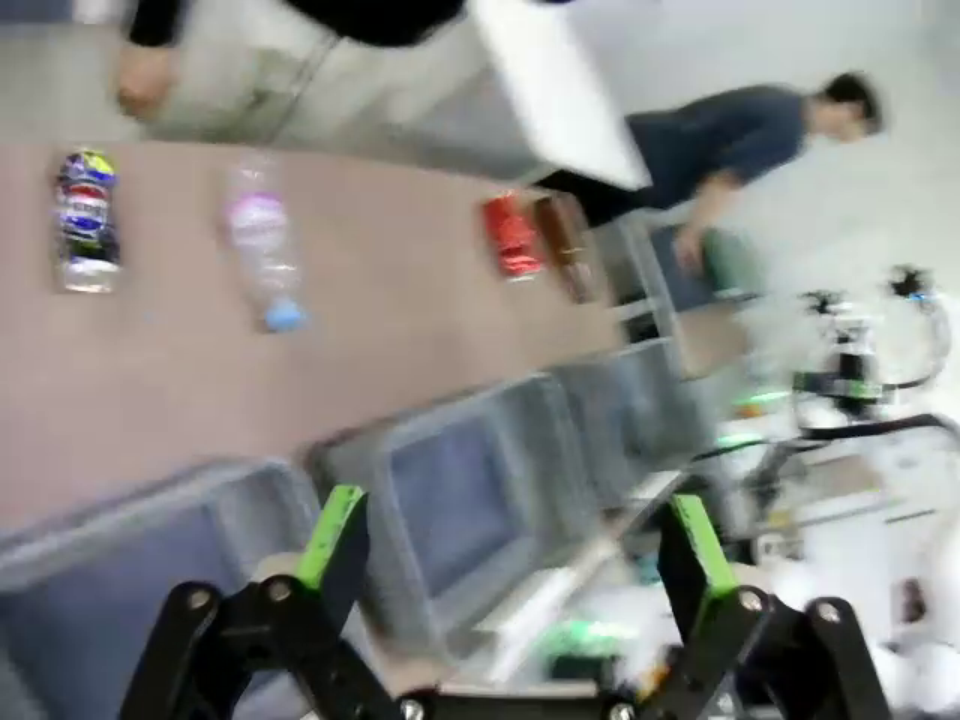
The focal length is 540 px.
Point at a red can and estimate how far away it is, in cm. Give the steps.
Location: (512, 233)
Opposite edges: (498, 196), (528, 277)
Apparent size = sqrt((528 - 498)**2 + (277 - 196)**2) = 86 px
Physical size ~ 12.8 cm
Depth = focal length * physical size / apparent size = 540 * 12.8 / 86 = 80.4 cm
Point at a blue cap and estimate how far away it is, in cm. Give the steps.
Location: (285, 315)
Opposite edges: (264, 315), (305, 315)
Apparent size = 305 - 264 = 41 px
Physical size ~ 3.7 cm
Depth = focal length * physical size / apparent size = 540 * 3.7 / 41 = 48.7 cm
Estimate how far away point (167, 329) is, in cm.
40.7
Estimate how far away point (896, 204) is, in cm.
219.2
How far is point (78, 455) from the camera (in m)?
0.326
